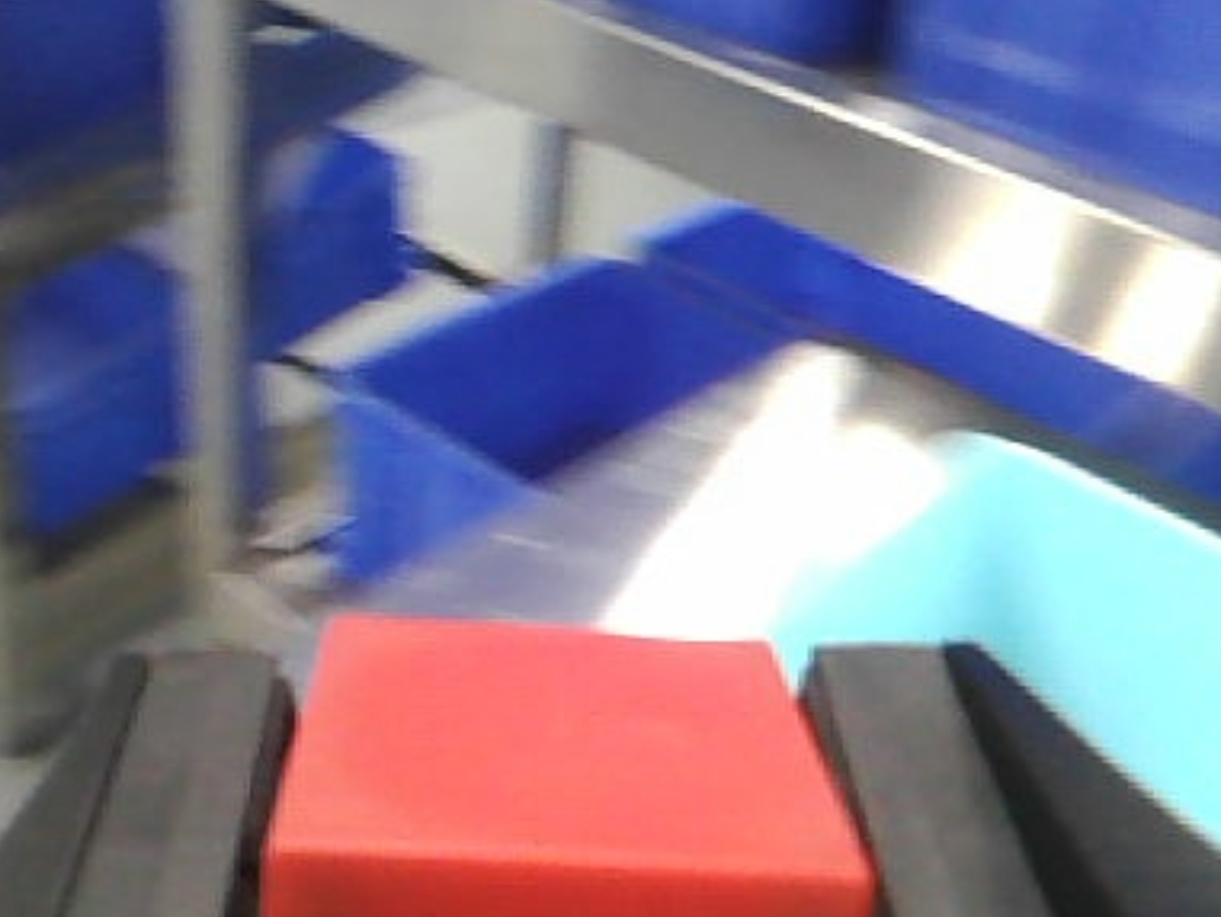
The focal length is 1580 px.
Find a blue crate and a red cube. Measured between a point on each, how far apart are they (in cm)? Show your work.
Blue crate: pixel (549, 370), depth ≈ 128.3 cm
Red cube: pixel (572, 889), depth ≈ 8.6 cm
Difference in the image plane ≈ 1.2 cm
Depth difference = 128.3 − 8.6 = 119.7 cm
Total distance = √(difference in the image plane² + depth difference²) = √(1.2² + 119.7²) = 119.7 cm
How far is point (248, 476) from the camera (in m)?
1.117
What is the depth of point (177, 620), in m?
1.605
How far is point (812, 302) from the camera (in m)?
1.193
